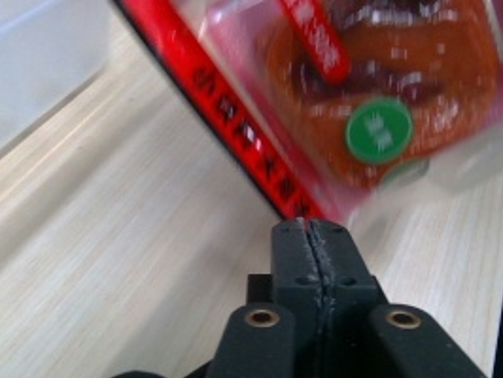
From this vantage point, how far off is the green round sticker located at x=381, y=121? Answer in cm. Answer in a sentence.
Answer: The camera is separated from the green round sticker located at x=381, y=121 by 11.8cm.
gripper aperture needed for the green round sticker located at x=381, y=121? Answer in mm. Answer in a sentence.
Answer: Width-wise, the green round sticker located at x=381, y=121 comes in at 19mm.
